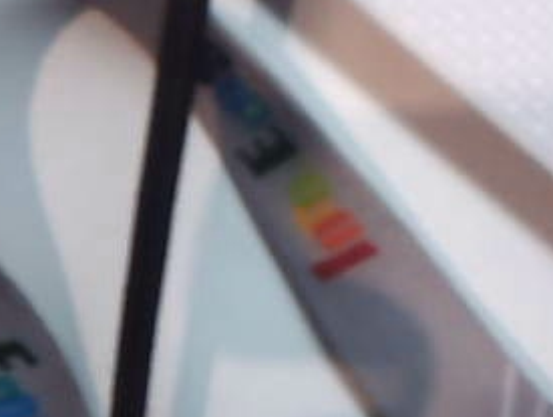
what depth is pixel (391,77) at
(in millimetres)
92

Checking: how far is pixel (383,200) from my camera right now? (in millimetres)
94

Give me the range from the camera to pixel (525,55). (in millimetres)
88

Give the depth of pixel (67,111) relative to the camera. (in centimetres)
9.3

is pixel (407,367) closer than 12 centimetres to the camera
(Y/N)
Y

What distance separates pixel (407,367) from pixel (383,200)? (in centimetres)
1.8

